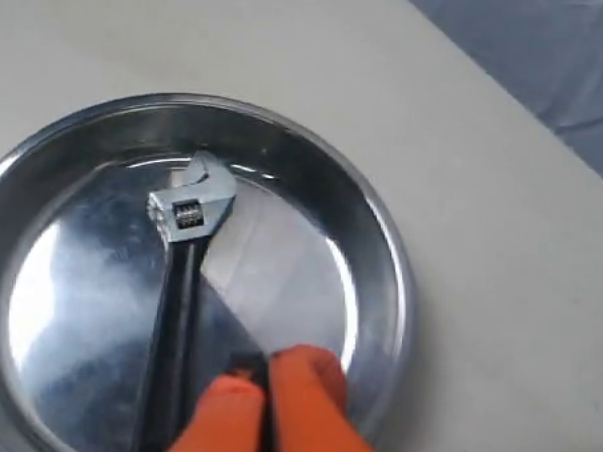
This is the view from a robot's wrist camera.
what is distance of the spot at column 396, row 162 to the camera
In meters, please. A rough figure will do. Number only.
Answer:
0.44
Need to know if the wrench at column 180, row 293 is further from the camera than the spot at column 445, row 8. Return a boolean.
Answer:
false
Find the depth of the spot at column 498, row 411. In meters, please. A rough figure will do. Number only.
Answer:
0.36
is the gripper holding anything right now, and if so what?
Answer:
nothing that I can see
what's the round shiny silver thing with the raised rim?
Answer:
a shallow metal bowl or dish
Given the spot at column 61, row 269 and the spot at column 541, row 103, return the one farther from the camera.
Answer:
spot at column 541, row 103
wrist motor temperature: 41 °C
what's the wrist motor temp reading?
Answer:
41 °C
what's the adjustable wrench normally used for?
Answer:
It's used to tighten or loosen nuts and bolts of different sizes.
